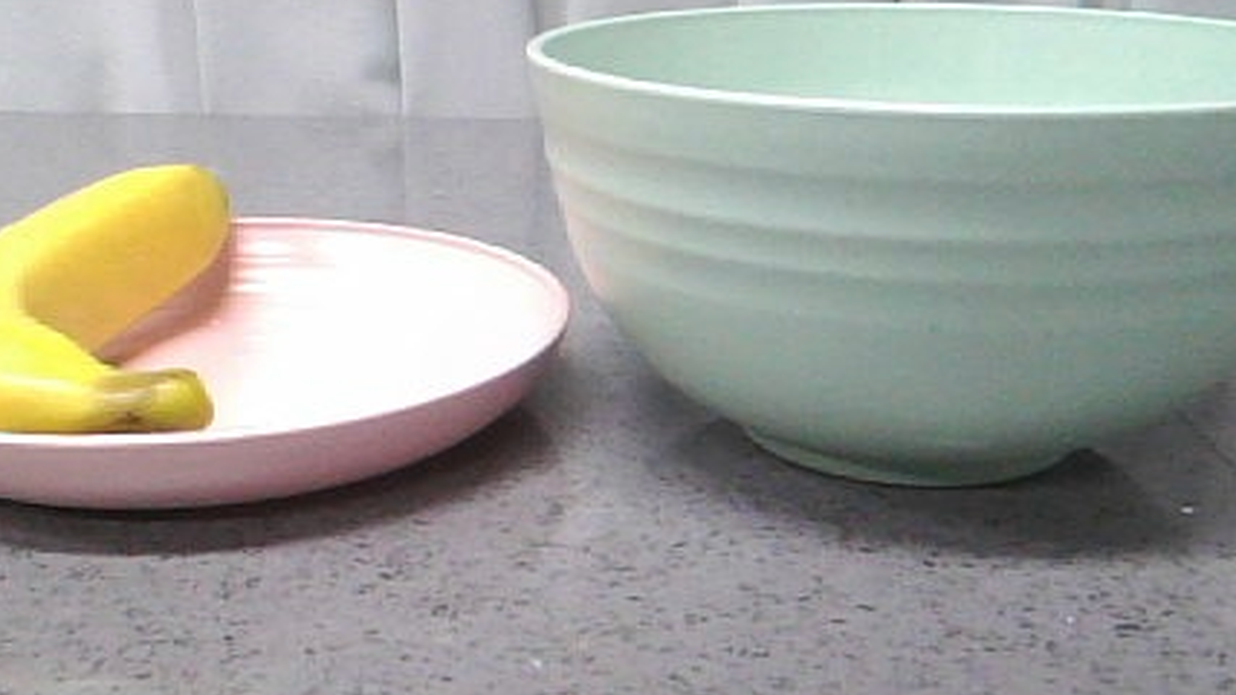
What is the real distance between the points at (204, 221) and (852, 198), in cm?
23.9
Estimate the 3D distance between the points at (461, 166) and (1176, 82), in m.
0.517
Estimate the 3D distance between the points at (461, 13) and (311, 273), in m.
0.399
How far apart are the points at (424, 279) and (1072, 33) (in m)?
0.208
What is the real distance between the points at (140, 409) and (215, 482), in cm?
2.2
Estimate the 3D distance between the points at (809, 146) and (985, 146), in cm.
3.2
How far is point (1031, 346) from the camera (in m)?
0.279
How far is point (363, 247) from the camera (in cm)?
46.8
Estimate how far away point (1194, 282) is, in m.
0.276
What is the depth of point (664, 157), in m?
0.286
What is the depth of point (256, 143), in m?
0.846
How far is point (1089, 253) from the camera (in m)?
0.267
